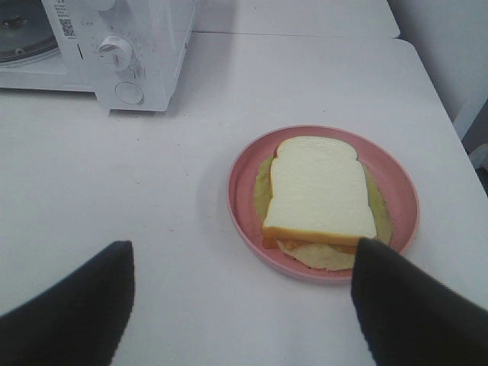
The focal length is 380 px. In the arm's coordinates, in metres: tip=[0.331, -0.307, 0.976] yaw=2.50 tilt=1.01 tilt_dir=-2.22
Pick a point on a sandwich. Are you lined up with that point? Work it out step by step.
Sandwich: pixel (319, 191)
Going straight down, the gripper lands: below the image
Offset right in the image ~ 0.087 m
Offset up in the image ~ 0.169 m
Image right, in the arm's axes = (cos(yaw), sin(yaw)) = (cos(2.50), sin(2.50)) = (-0.801, 0.598)
Image up, in the arm's axes = (-sin(yaw), cos(yaw)) = (-0.598, -0.801)
Move = offset right * image right + offset up * image up = 0.087 * (-0.801, 0.598) + 0.169 * (-0.598, -0.801) = (-0.171, -0.083) m
Target = tip + move = (0.331, -0.307) + (-0.171, -0.083) = (0.160, -0.390) m
Distance to move = sqrt((-0.171)**2 + (-0.083)**2) = 0.190 m
Lined up (within 0.02 m)? 0.190 >= 0.02, so no
